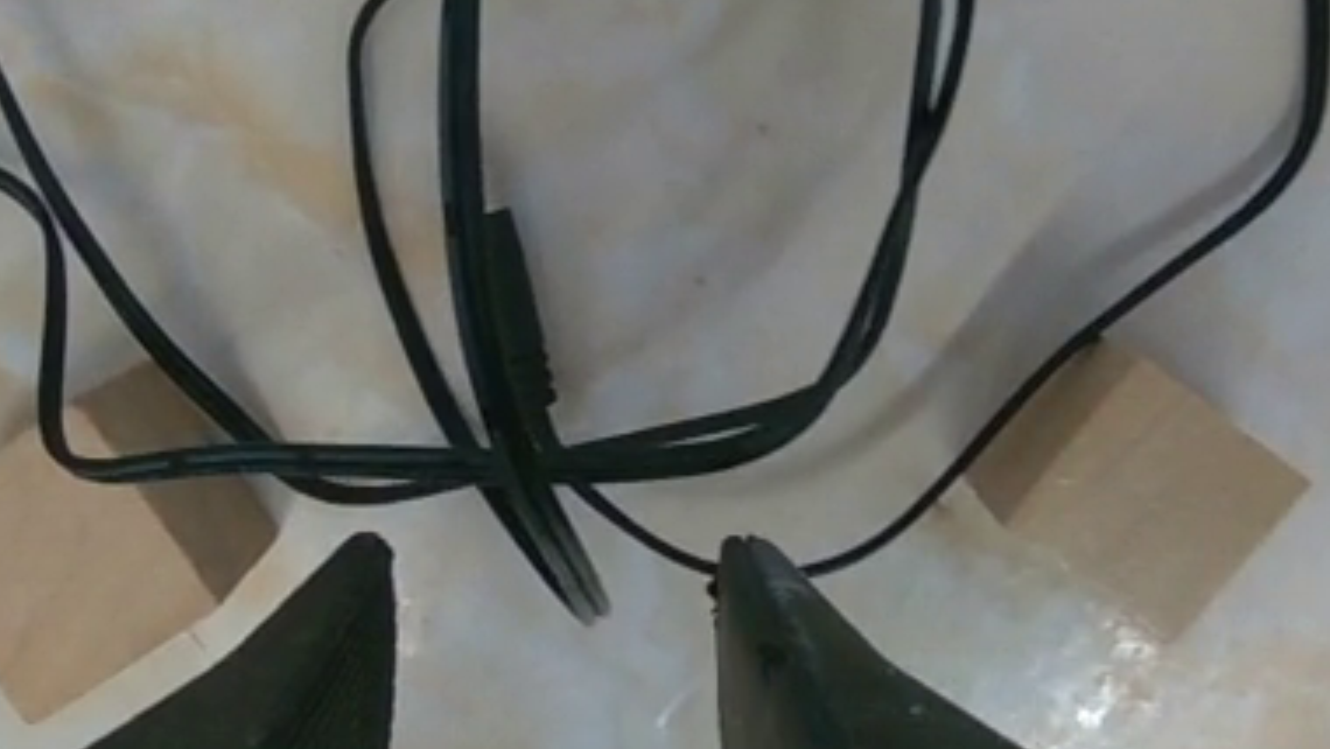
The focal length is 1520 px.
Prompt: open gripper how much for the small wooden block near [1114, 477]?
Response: Just about 1.2 inches.

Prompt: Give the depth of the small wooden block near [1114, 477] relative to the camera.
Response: 6.8 inches from the camera.

